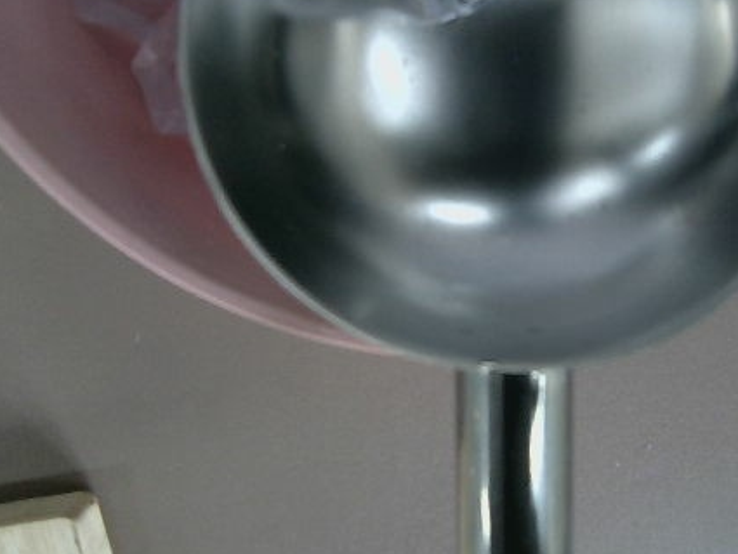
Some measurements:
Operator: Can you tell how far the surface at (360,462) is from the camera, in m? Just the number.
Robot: 0.262
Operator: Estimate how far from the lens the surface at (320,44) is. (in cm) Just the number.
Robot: 12.3
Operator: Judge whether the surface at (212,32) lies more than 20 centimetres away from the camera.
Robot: no
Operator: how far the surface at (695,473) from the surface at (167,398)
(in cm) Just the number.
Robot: 17.0
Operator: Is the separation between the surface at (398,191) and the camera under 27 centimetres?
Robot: yes
